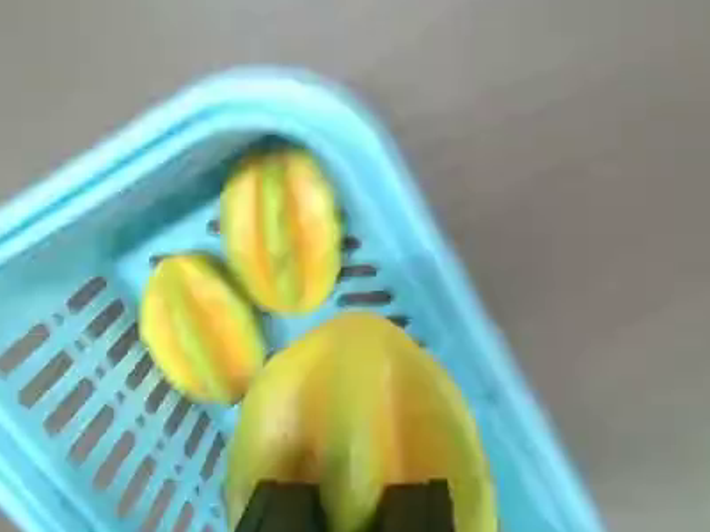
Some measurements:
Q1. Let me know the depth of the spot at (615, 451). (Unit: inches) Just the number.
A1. 20.3

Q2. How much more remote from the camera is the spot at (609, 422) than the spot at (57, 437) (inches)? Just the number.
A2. 6.4

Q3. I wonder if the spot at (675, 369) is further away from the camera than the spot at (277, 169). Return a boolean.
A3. true

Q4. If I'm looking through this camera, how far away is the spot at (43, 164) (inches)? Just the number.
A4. 17.8

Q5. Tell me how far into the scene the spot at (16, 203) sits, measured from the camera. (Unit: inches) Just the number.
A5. 10.8

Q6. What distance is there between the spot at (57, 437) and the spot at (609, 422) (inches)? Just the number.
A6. 15.0

